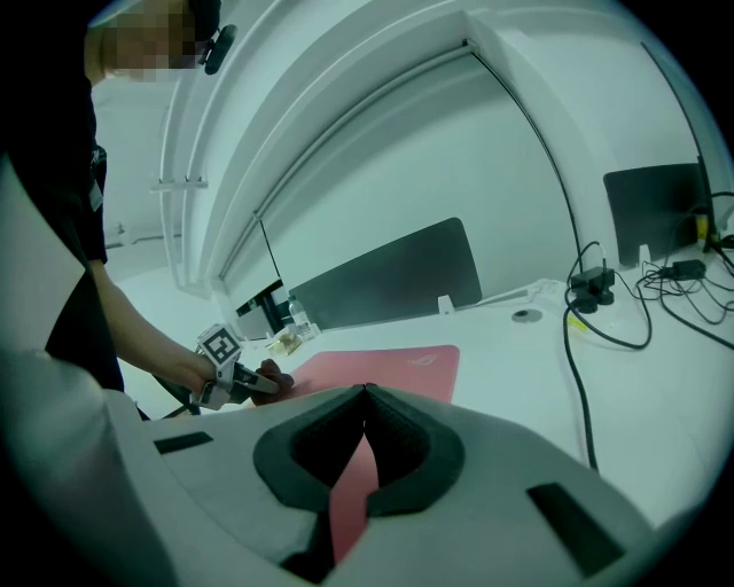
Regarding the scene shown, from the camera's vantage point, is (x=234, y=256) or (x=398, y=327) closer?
(x=398, y=327)

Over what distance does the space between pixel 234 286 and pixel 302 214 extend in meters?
1.829

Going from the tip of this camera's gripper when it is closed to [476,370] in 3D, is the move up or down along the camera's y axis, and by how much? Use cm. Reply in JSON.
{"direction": "down", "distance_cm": 6.2}

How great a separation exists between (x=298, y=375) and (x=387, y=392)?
44.0 centimetres

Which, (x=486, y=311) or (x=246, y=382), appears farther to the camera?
(x=486, y=311)

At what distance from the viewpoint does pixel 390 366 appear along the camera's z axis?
345 millimetres

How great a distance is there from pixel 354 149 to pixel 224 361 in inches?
39.63

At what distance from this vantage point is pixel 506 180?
469 millimetres

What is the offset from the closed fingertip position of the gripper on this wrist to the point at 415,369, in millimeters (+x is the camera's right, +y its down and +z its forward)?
(98, 81, 195)

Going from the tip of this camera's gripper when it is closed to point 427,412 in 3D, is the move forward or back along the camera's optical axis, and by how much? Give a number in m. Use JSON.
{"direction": "back", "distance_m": 0.035}

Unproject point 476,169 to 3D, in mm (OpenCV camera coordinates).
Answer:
(422, -491, 511)

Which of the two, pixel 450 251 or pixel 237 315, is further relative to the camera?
pixel 237 315

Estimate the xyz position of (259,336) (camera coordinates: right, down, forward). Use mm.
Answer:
(-882, 325, 1295)

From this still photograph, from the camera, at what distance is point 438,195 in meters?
0.621

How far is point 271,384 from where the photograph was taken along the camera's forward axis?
323mm

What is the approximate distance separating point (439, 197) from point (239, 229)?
1796mm

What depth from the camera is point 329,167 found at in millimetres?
830

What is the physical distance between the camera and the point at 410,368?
312 millimetres

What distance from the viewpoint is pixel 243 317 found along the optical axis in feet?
4.470

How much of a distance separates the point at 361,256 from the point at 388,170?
474 mm

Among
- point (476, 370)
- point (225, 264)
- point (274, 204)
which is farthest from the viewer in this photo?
point (225, 264)

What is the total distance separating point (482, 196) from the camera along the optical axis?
0.538m

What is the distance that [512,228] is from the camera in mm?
516

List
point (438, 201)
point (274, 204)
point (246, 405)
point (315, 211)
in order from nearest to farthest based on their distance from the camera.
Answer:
point (246, 405) → point (438, 201) → point (315, 211) → point (274, 204)

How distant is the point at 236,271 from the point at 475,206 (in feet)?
8.070

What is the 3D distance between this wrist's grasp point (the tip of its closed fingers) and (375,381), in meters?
0.235

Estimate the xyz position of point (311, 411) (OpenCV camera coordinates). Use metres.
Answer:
(-0.026, 0.055, 0.073)
